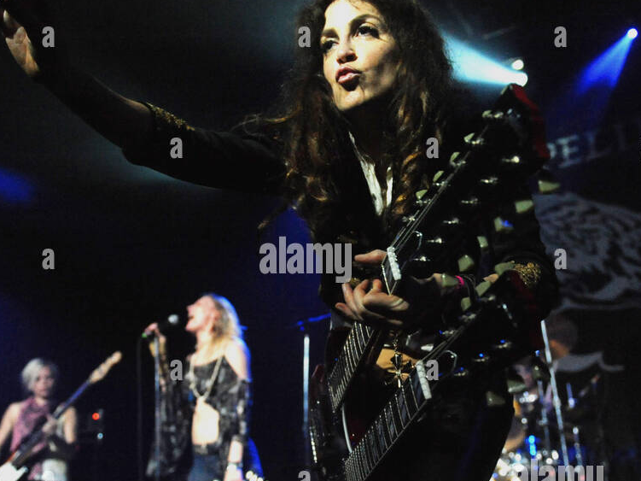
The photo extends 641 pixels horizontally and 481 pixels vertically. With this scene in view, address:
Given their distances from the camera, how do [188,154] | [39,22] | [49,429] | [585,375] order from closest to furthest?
[39,22], [188,154], [49,429], [585,375]

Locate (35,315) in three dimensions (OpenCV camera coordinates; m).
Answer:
(-4.04, 1.07, 10.04)

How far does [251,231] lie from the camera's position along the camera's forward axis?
9.49 meters

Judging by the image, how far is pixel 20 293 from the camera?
32.6 feet

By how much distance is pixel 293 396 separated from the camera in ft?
29.4

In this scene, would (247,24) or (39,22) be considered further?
(247,24)

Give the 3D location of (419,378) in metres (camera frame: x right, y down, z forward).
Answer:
(0.21, 0.30, 1.52)

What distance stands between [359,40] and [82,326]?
892 cm

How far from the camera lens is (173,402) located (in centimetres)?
619

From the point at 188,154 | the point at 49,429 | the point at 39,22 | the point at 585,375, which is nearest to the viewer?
the point at 39,22

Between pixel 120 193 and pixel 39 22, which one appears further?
pixel 120 193

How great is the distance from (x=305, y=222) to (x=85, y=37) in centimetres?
628

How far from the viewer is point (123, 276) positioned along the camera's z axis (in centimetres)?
1007

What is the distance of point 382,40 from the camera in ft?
7.28

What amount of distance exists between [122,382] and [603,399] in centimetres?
623

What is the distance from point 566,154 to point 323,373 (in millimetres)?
8067

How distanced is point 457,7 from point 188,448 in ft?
18.6

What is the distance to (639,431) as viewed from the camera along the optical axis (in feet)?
25.5

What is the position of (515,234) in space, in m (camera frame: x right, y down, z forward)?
(0.42, -0.01, 1.58)

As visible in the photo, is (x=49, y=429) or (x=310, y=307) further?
(x=310, y=307)

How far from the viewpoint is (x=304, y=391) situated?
8362 millimetres

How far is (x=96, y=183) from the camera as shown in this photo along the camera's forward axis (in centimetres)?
929

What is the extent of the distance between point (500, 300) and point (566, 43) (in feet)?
27.2
